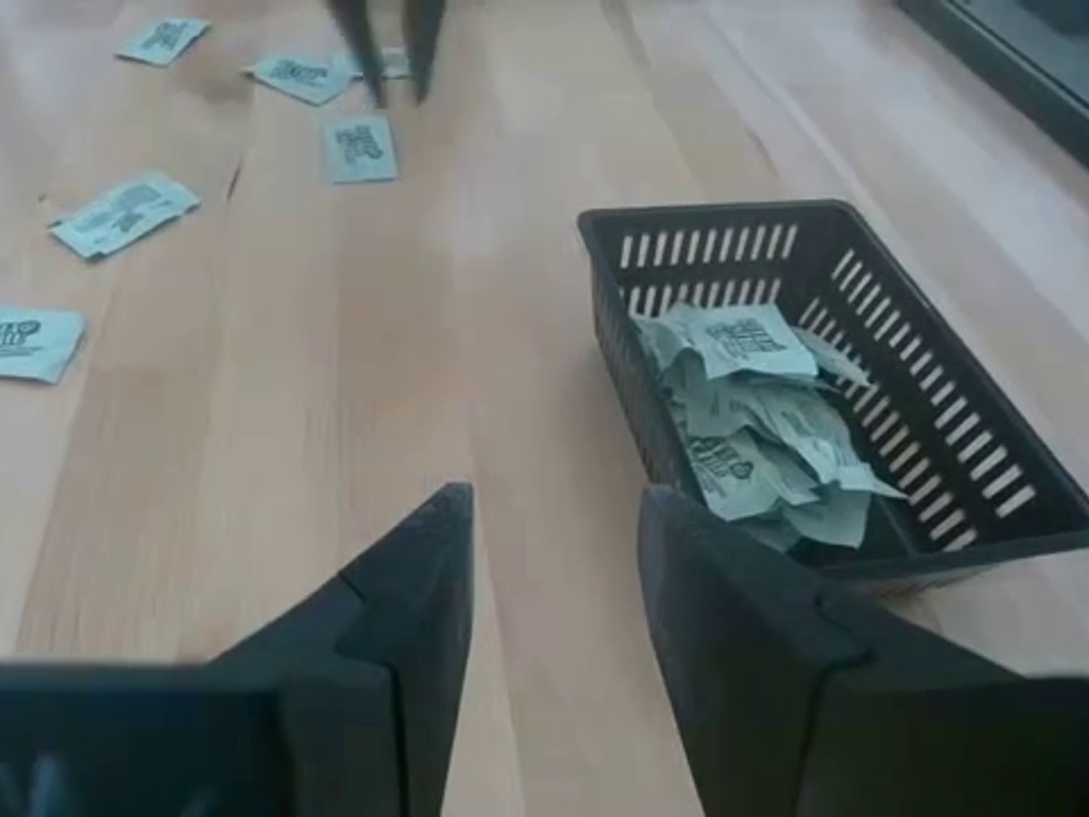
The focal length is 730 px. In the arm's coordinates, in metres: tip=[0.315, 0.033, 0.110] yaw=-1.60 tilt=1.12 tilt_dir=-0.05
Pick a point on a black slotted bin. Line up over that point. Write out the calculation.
Black slotted bin: pixel (997, 509)
Where the gripper would land: (513, 784)
Offset right in the picture ~ 0.147 m
Offset up in the picture ~ 0.069 m
Picture right, in the arm's axes = (cos(yaw), sin(yaw)) = (cos(-1.60), sin(-1.60)) = (-0.029, -1.000)
Picture up, in the arm's axes = (-sin(yaw), cos(yaw)) = (1.000, -0.029)
Move = offset right * picture right + offset up * picture up = 0.147 * (-0.029, -1.000) + 0.069 * (1.000, -0.029) = (0.065, -0.149) m
New position = tip + move = (0.315, 0.033) + (0.065, -0.149) = (0.380, -0.116) m
Distance to move = sqrt(0.065**2 + (-0.149)**2) = 0.163 m
Lined up before moving (within 0.02 m)? 0.163 >= 0.02, so no
